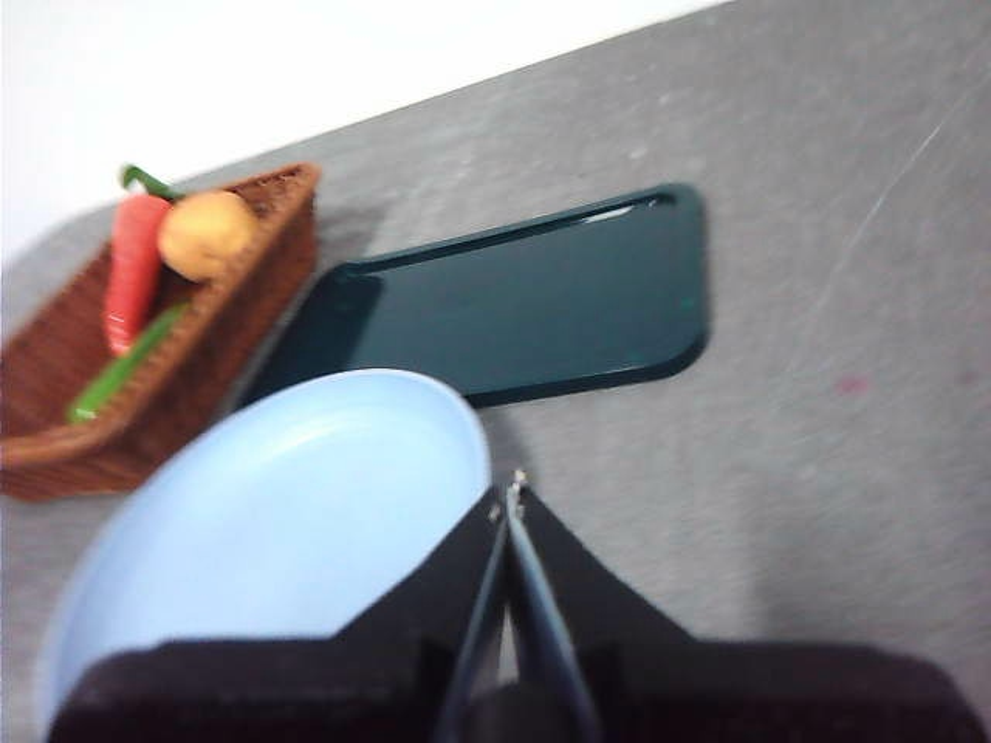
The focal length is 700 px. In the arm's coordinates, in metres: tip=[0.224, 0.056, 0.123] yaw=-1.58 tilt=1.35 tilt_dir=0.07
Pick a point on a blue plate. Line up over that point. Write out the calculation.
Blue plate: pixel (264, 525)
Going straight down, the gripper lands: below the picture
Error right in the picture ≈ -0.159 m
Error up in the picture ≈ 0.143 m
Picture right, in the arm's axes = (cos(yaw), sin(yaw)) = (cos(-1.58), sin(-1.58)) = (-0.009, -1.000)
Picture up, in the arm's axes = (-sin(yaw), cos(yaw)) = (1.000, -0.009)
Move = error right · picture right + error up · picture up = -0.159 · (-0.009, -1.000) + 0.143 · (1.000, -0.009) = (0.144, 0.158) m
Goal = tip + move = (0.224, 0.056) + (0.144, 0.158) = (0.368, 0.214) m
Length of the move = √(0.144² + 0.158²) = 0.214 m
Lined up already (within 0.02 m)? 0.214 ≥ 0.02, so no
